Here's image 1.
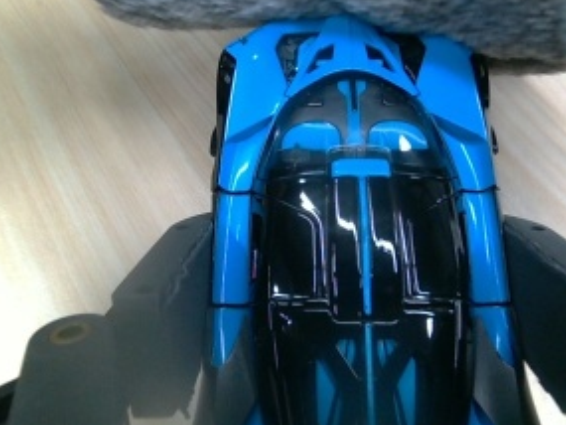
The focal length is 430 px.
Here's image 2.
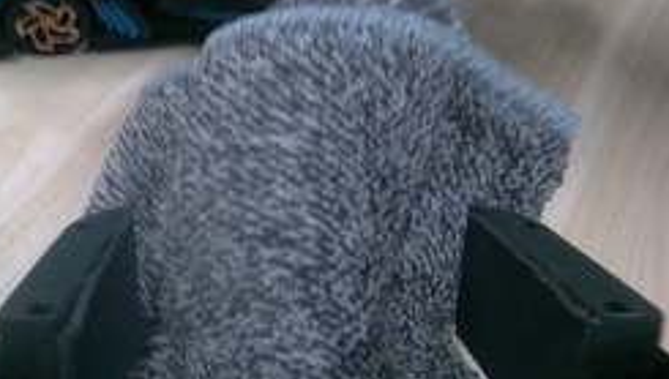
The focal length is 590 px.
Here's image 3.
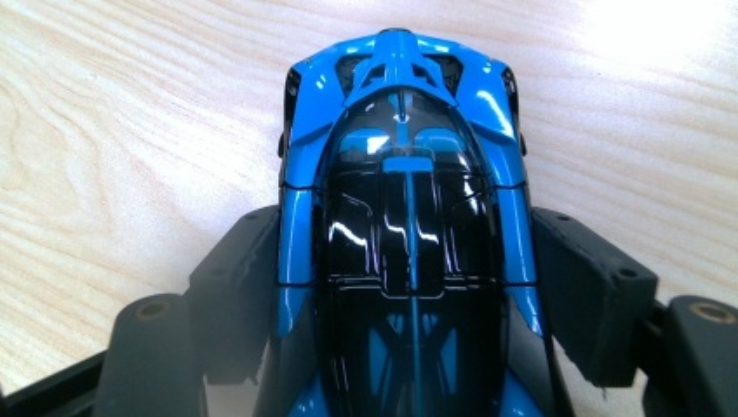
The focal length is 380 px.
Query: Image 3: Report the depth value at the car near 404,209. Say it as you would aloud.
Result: Eight centimetres.
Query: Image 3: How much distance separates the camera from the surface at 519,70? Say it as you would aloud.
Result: Fourteen centimetres.
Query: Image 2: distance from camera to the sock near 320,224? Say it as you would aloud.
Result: Eight centimetres.
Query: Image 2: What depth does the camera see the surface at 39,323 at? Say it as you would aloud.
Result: Six centimetres.
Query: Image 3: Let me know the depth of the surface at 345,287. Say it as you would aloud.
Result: Eight centimetres.
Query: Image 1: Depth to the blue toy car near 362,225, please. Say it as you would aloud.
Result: Eight centimetres.
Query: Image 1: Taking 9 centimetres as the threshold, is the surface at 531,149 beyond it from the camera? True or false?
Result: True.
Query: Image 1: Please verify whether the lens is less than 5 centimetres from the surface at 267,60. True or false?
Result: False.
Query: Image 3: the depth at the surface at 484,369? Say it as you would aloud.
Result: Seven centimetres.
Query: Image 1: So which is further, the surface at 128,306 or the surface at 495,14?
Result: The surface at 495,14.
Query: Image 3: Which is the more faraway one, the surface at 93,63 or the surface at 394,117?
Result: The surface at 93,63.
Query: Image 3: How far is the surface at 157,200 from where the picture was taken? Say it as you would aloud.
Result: Thirteen centimetres.
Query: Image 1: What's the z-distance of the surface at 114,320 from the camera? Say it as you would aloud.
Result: Six centimetres.
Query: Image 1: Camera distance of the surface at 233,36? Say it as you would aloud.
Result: Nineteen centimetres.
